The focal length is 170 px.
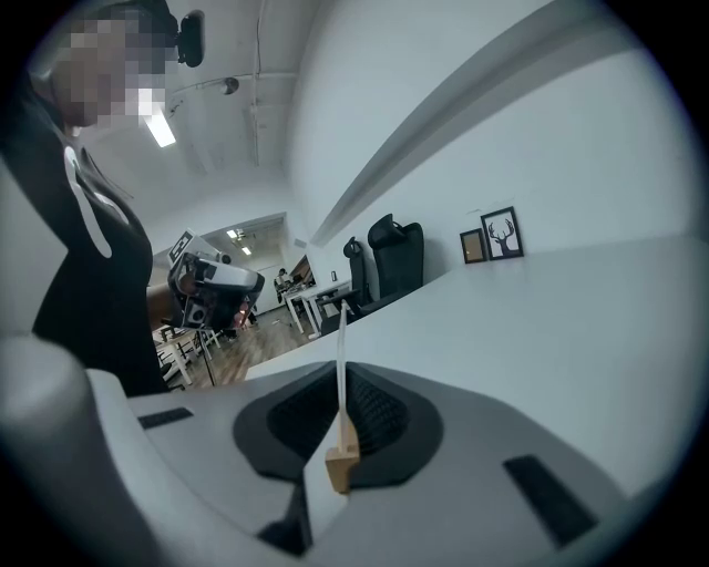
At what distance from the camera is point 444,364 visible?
21.2 cm

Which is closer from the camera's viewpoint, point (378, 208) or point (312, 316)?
point (378, 208)

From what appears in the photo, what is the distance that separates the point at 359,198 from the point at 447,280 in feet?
3.374

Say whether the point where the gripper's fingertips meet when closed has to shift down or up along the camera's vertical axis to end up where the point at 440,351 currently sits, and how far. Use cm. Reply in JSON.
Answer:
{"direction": "down", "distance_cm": 5.7}

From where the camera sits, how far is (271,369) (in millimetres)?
363

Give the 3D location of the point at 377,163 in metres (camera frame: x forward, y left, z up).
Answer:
(0.881, -0.164, 0.729)

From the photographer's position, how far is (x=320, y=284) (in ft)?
8.850

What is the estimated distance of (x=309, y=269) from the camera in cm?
343.4

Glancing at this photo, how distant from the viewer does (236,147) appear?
5.844 ft

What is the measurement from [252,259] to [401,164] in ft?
15.249

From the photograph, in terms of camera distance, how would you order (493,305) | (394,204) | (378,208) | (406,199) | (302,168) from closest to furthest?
(493,305), (406,199), (394,204), (378,208), (302,168)

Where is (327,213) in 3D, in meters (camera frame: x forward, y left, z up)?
(1.569, 0.223, 0.696)

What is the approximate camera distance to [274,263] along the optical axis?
462.2 cm

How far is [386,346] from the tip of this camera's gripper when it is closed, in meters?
0.239

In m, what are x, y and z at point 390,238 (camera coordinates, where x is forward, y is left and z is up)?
(0.951, -0.237, 0.266)

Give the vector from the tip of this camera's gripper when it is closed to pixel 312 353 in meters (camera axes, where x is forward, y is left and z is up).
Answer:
(0.282, 0.084, -0.118)

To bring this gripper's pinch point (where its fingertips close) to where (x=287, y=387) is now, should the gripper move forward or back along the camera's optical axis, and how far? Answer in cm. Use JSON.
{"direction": "back", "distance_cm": 3.1}

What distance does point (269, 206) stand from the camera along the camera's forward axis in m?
2.301

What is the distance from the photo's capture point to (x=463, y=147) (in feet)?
1.706

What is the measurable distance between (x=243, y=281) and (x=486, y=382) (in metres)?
0.324

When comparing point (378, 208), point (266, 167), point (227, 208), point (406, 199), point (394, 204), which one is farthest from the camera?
point (266, 167)

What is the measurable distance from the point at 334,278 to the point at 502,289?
2.180 metres

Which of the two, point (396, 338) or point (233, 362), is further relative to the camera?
point (233, 362)

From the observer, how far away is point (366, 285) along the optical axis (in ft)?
4.516

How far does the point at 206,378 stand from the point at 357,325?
10.396 feet

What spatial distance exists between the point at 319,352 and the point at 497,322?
37.8cm

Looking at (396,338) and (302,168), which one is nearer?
(396,338)
